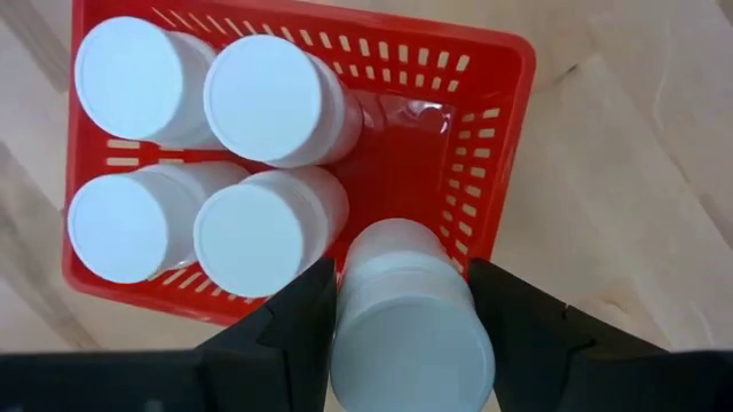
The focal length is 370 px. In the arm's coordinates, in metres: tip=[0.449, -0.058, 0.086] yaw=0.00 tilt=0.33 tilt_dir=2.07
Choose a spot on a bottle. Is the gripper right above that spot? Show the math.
Bottle: at (409, 326)
Going straight down, the gripper lands at: (403, 274)
Gap right in the picture ≈ 0.004 m
Gap up in the picture ≈ -0.002 m
Picture right, in the arm's axes = (cos(yaw), sin(yaw)) = (cos(0.00), sin(0.00)) = (1.000, 0.000)
Picture up, in the arm's axes = (-sin(yaw), cos(yaw)) = (0.000, 1.000)
Move = gap right × picture right + gap up × picture up = 0.004 × (1.000, 0.000) + (-0.002) × (0.000, 1.000) = (0.004, -0.002) m
Goal = tip + move = (0.449, -0.058) + (0.004, -0.002) = (0.453, -0.060) m
Length of the move = √(0.004² + (-0.002)²) = 0.004 m
Lined up (within 0.02 m)? 0.004 < 0.02, so yes
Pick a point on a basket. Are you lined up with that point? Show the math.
Basket: at (493, 136)
Going straight down, the gripper lands at: (403, 274)
Gap right in the picture ≈ 0.029 m
Gap up in the picture ≈ 0.043 m
Picture right, in the arm's axes = (cos(yaw), sin(yaw)) = (cos(0.00), sin(0.00)) = (1.000, 0.000)
Picture up, in the arm's axes = (-sin(yaw), cos(yaw)) = (0.000, 1.000)
Move = gap right × picture right + gap up × picture up = 0.029 × (1.000, 0.000) + 0.043 × (0.000, 1.000) = (0.029, 0.043) m
Goal = tip + move = (0.449, -0.058) + (0.029, 0.043) = (0.478, -0.015) m
Length of the move = √(0.029² + 0.043²) = 0.052 m
Lined up (within 0.02 m)? 0.052 ≥ 0.02, so no
